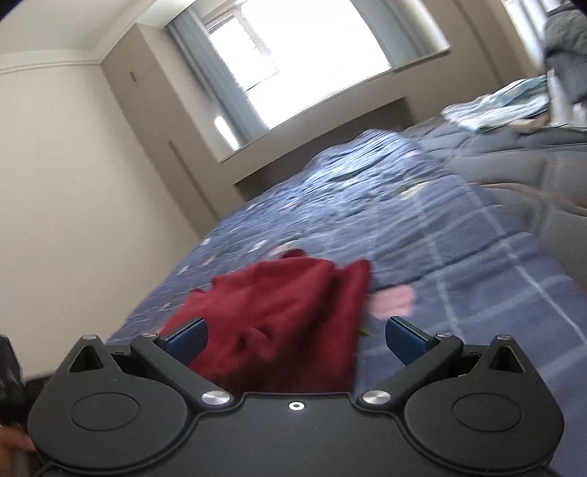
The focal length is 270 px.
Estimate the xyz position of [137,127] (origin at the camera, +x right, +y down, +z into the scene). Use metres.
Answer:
(-1.330, -1.035, 1.816)

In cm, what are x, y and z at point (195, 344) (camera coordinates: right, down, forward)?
(-4.7, 4.2, 11.4)

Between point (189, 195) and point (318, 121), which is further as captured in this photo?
point (189, 195)

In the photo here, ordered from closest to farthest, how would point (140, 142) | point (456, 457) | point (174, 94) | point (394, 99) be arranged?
point (456, 457)
point (394, 99)
point (174, 94)
point (140, 142)

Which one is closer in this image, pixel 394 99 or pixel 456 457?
pixel 456 457

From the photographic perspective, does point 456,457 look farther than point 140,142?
No

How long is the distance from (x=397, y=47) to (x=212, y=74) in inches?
60.37

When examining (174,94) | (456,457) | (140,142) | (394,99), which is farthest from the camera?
(140,142)

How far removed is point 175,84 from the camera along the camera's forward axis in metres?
1.67

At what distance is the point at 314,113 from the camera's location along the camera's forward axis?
5.249 ft

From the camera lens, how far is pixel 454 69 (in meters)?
1.24

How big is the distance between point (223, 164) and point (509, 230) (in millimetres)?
1939

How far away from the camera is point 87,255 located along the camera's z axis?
1.25 metres

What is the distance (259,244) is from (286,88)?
6.531 feet

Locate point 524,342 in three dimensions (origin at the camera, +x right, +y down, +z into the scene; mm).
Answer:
(123, 49, 105)

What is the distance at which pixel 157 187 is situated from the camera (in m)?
1.94

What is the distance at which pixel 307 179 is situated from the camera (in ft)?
3.37

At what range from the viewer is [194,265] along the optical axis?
0.80 m

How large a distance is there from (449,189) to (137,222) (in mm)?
1902

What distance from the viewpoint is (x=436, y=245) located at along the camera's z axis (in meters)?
0.24

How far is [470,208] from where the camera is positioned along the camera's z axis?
0.812 ft

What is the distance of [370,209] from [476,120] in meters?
0.55

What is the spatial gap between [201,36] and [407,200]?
253.7 centimetres
